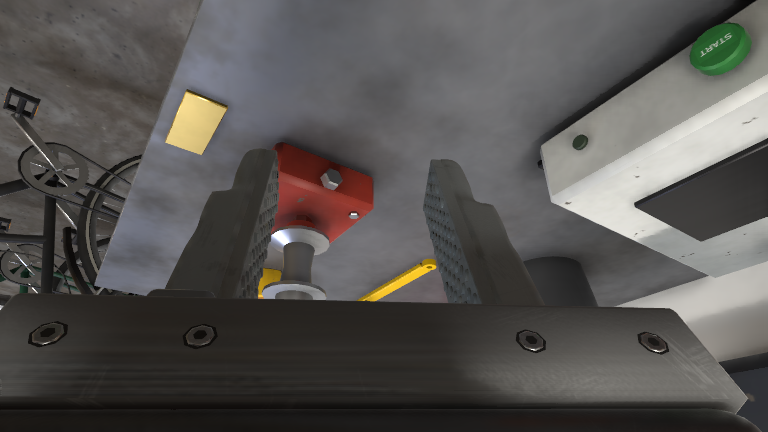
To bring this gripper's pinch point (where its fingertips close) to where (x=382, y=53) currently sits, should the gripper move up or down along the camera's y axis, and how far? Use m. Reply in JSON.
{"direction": "up", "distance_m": 0.100}

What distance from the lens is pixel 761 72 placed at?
26.3 centimetres

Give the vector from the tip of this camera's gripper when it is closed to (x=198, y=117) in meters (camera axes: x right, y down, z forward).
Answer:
(-0.137, -0.066, 0.210)

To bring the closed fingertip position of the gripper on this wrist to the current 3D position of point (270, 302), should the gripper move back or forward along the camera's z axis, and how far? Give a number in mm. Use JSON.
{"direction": "back", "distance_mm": 87}

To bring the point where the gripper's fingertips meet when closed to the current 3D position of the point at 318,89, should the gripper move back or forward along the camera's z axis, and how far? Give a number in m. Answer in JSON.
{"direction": "forward", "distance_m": 0.191}

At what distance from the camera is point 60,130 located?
1.69 metres

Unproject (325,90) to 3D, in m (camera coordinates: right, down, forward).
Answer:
(-0.044, -0.095, 0.355)

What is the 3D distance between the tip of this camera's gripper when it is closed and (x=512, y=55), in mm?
217

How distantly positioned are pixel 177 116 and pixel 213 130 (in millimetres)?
29

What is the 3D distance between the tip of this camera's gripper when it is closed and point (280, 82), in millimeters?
214

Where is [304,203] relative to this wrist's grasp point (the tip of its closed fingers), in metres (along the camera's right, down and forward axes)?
(-0.060, 0.001, 0.252)

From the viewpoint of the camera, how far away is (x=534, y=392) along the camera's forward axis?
0.07 meters

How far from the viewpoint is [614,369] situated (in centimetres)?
7.1

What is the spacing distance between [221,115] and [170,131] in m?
0.05

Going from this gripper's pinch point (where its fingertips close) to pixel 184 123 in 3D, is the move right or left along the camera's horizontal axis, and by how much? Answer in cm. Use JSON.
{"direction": "left", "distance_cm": 15.1}

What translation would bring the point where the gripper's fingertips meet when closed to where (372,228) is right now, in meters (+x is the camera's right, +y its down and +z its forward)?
(-0.003, 0.027, 0.371)

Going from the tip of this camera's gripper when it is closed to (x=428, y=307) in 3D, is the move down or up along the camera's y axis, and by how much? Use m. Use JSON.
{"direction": "down", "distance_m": 0.028}

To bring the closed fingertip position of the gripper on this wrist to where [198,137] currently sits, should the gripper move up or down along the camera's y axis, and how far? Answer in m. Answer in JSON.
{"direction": "up", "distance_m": 0.053}

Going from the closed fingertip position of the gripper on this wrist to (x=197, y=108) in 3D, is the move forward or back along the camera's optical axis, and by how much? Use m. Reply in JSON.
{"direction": "forward", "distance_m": 0.202}

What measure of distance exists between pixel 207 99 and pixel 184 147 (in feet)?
0.22
